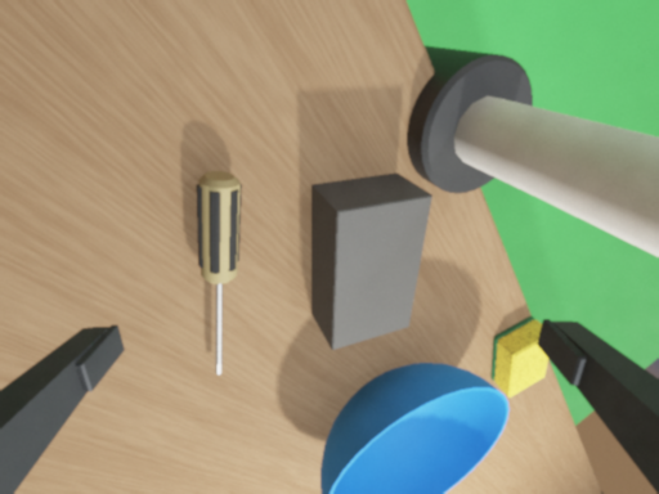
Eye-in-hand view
Could you estimate how much farther the sponge at (518, 356) is from the camera than the screwdriver at (218, 238)? [meters] Answer: 0.199 metres.
How much is the distance from the sponge at (518, 356) to the box at (366, 255)? [meters] Answer: 0.276 metres.
What depth would a depth sensor at the camera report for the box at (366, 255)? [meters] Answer: 0.231 metres.
